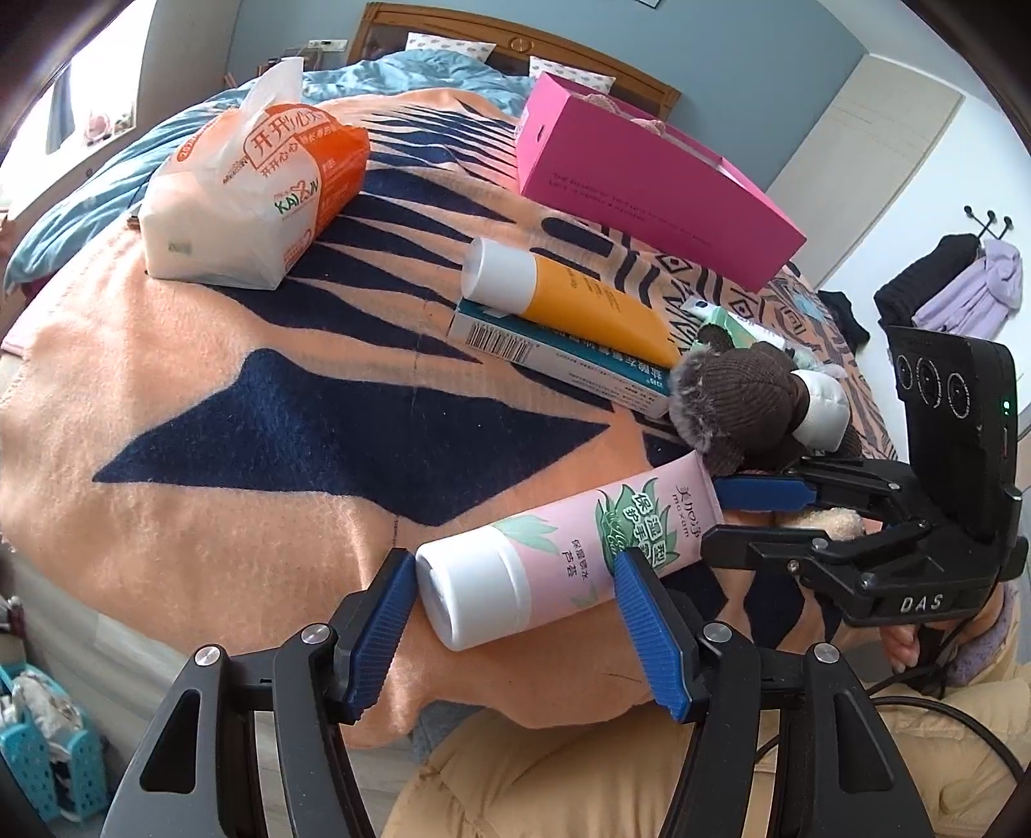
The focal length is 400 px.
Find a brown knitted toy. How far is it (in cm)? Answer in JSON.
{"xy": [734, 400], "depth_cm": 16.6}
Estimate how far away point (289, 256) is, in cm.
15.0
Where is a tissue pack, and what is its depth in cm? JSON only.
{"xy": [258, 193], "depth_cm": 11.6}
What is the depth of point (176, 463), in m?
0.102
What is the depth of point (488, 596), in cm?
10.1
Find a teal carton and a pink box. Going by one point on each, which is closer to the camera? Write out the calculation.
Teal carton: at (554, 350), depth ≈ 17.6 cm
Pink box: at (644, 174), depth ≈ 26.4 cm
Compare the depths: 17.6 < 26.4
Closer: teal carton
